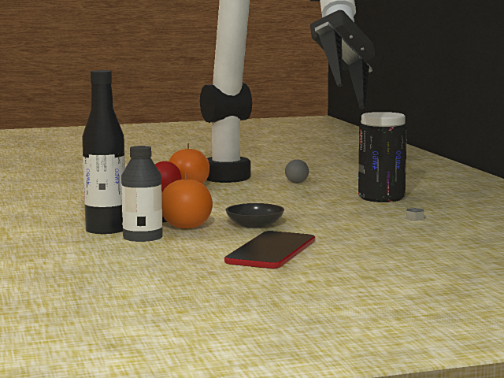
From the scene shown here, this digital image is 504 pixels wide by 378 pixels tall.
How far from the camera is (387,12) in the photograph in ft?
7.726

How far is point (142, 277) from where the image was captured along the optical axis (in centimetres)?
128.3

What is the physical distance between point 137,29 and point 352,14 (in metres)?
2.822

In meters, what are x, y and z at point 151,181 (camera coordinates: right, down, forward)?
(-0.139, -0.010, 1.445)

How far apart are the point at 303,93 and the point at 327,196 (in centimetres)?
272.6

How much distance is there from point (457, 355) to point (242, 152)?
1.216 meters

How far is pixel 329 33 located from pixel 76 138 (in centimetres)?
104.1

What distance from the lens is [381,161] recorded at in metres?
1.682

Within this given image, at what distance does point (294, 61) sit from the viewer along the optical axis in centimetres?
440.8

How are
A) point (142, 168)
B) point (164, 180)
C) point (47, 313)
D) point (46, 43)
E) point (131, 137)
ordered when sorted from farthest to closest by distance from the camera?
point (46, 43) → point (131, 137) → point (164, 180) → point (142, 168) → point (47, 313)

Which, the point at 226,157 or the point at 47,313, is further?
the point at 226,157

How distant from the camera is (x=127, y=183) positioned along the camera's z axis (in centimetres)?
144.6

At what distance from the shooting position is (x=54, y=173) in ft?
6.435

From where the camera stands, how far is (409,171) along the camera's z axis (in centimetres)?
197.0

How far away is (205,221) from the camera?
1574 millimetres

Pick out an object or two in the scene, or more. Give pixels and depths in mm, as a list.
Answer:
- bottle (102,160): 1478 mm

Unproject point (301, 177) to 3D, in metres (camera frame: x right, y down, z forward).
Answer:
(0.087, -0.020, 1.841)
